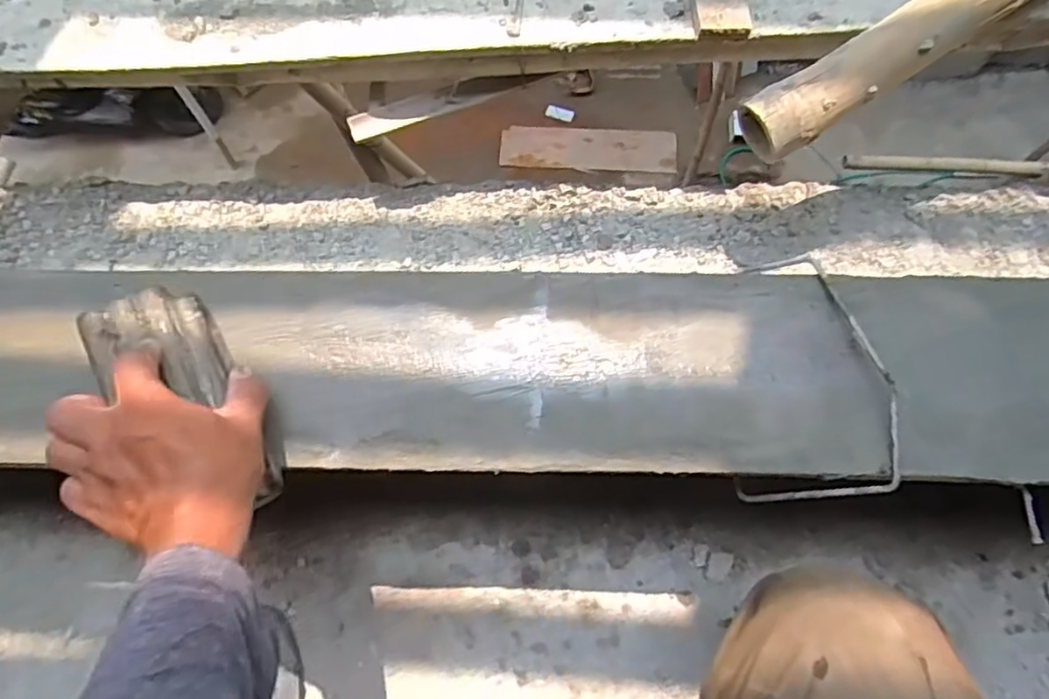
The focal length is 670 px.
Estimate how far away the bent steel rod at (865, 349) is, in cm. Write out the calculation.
Endpoints: (810, 254), (810, 501)
Real span ≈ 18.1 cm
Span in pixels = 501 - 254 = 247 px
Depth = focal length · real span / span in pixels = 670 · 18.1 / 247 = 49.1 cm
